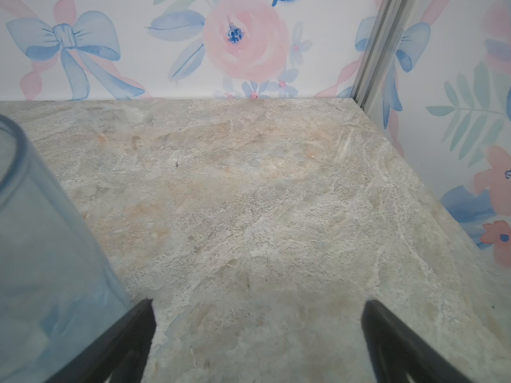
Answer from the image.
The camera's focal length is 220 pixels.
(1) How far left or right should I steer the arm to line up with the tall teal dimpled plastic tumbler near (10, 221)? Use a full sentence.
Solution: In the left-right direction, the tall teal dimpled plastic tumbler near (10, 221) is displaced from the claw by 0.074 m to the left.
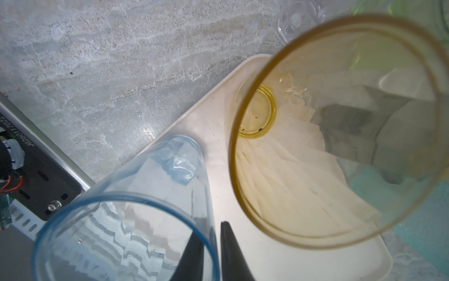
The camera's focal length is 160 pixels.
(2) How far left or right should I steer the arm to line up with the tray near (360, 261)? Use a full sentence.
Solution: In the left-right direction, the tray near (360, 261) is displaced from the claw by 0.240 m to the right.
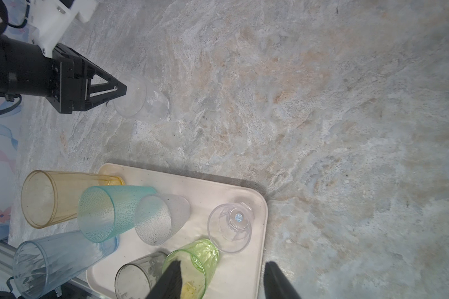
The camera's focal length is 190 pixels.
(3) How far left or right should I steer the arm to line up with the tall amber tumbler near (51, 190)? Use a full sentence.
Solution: In the left-right direction, the tall amber tumbler near (51, 190) is displaced from the claw by 0.266 m to the left.
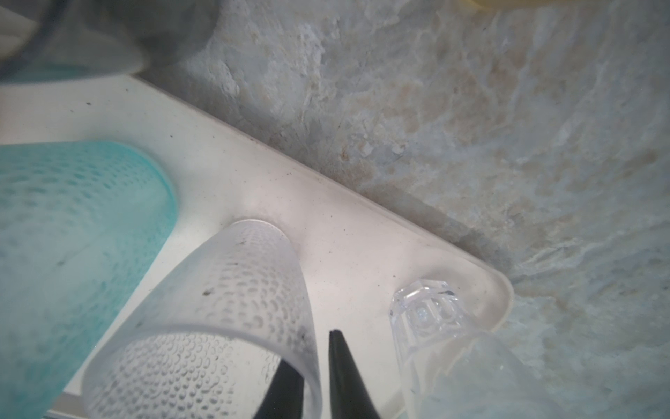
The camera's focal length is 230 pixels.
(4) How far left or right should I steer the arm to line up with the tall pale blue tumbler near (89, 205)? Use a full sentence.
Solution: In the left-right direction, the tall pale blue tumbler near (89, 205) is displaced from the claw by 0.079 m to the left.
